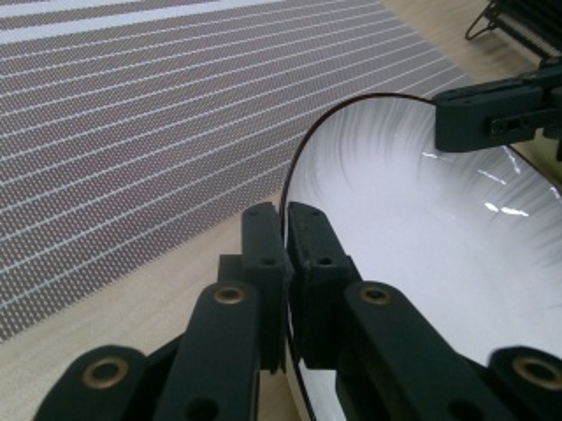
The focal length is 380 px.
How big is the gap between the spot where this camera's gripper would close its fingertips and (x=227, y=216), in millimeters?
77

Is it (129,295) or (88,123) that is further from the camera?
(88,123)

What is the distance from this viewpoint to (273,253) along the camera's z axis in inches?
3.30

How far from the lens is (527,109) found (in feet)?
0.559

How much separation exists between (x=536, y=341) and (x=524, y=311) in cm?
1.4

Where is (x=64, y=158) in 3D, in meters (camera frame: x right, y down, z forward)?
(-0.102, -0.024, 0.170)

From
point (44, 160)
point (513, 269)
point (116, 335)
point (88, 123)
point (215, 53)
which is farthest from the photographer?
point (215, 53)

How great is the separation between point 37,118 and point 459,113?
0.644ft

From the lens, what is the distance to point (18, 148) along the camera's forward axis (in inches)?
6.45

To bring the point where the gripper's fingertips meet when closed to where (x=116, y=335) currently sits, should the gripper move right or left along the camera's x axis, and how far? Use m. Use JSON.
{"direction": "left", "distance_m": 0.061}

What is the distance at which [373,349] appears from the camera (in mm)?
61

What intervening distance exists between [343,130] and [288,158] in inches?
2.00

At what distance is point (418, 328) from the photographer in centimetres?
6.4

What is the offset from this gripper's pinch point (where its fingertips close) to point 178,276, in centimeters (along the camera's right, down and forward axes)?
(-4.3, 2.1, 4.7)

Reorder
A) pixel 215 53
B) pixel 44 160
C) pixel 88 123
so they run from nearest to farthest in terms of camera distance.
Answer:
1. pixel 44 160
2. pixel 88 123
3. pixel 215 53

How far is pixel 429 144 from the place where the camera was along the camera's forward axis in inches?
7.81

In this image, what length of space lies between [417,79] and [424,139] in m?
0.160

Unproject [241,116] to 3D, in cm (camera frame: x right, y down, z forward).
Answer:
(-2.4, -5.7, 22.9)

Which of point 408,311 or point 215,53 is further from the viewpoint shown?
point 215,53

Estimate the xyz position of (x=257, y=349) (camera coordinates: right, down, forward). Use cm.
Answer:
(-0.4, 2.3, 6.2)

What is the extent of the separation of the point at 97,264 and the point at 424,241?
0.515ft

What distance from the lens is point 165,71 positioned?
0.227 meters

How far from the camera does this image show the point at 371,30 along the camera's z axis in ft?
1.161

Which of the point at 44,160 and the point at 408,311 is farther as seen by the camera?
the point at 44,160

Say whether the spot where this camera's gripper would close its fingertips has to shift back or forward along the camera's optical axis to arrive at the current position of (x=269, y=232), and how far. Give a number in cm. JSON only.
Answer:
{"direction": "back", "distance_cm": 2.0}

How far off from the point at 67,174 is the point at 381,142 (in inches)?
5.89

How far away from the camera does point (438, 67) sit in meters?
0.358
